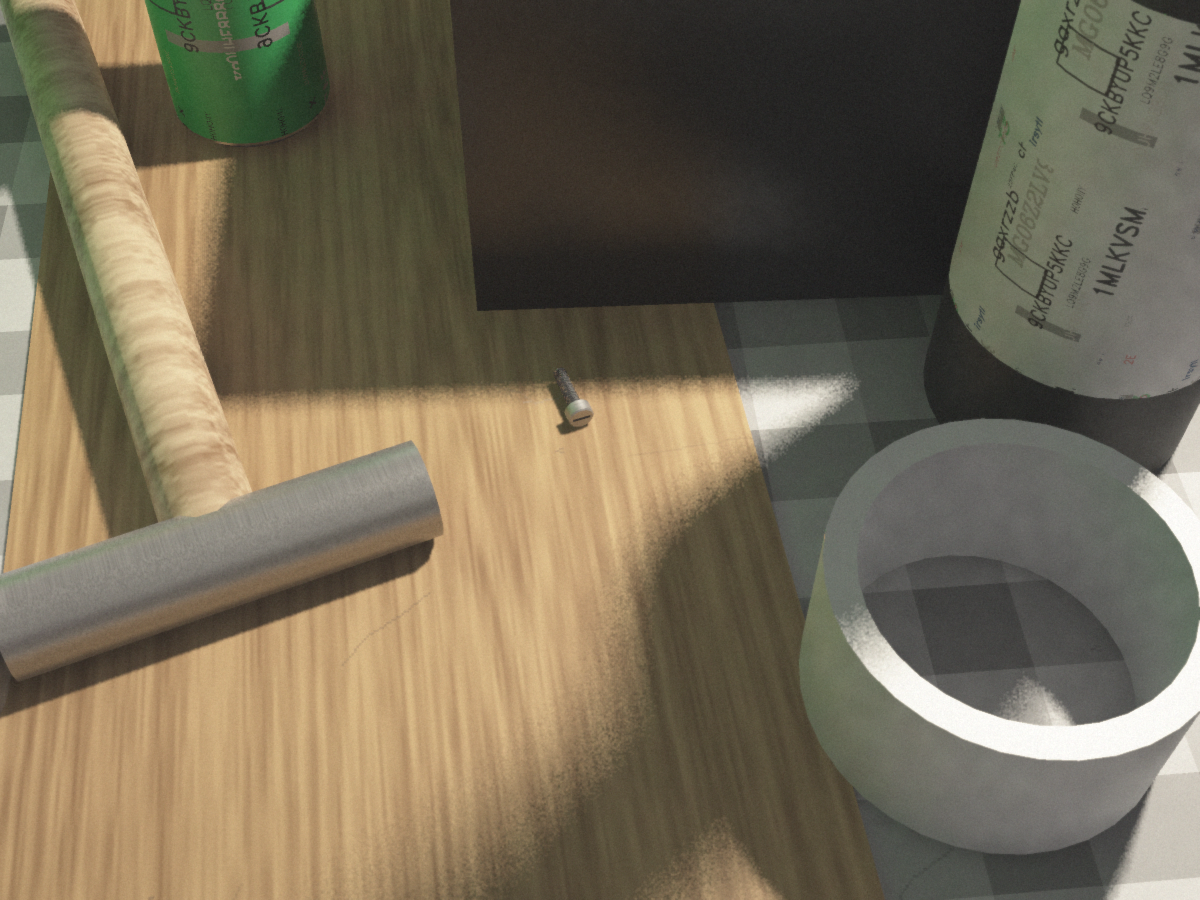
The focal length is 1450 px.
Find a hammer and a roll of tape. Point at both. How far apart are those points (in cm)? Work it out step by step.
Hammer: at (170, 415), depth ~ 38.3 cm
Roll of tape: at (1049, 532), depth ~ 37.0 cm
Gap in the image plane ~ 23.0 cm
Depth gap = 38.3 - 37.0 = 1.3 cm
Distance = sqrt(gap in the image plane**2 + depth gap**2) = sqrt(23.0**2 + 1.3**2) = 23.0 cm
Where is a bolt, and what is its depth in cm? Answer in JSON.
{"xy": [575, 406], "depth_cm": 40.9}
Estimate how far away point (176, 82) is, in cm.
47.3
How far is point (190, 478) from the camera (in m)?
0.370
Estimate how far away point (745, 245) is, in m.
0.427
